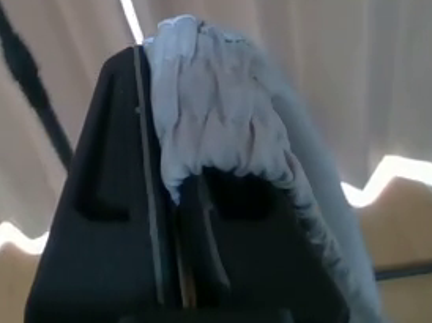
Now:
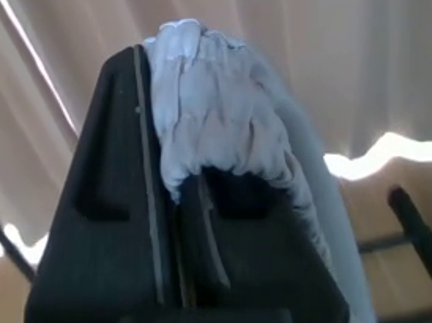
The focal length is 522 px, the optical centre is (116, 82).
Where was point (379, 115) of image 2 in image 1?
out of view
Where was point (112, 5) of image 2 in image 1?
out of view
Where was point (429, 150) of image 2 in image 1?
out of view
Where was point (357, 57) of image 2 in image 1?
out of view
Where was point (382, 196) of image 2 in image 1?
out of view
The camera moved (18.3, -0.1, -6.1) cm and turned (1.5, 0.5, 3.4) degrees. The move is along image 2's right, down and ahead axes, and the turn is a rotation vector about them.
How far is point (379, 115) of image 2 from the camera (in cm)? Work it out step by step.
Match in image 1: out of view, so can't triangulate
Estimated depth ≈ 116.6 cm
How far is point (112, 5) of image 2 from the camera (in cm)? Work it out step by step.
Match in image 1: out of view, so can't triangulate
Estimated depth ≈ 93.6 cm
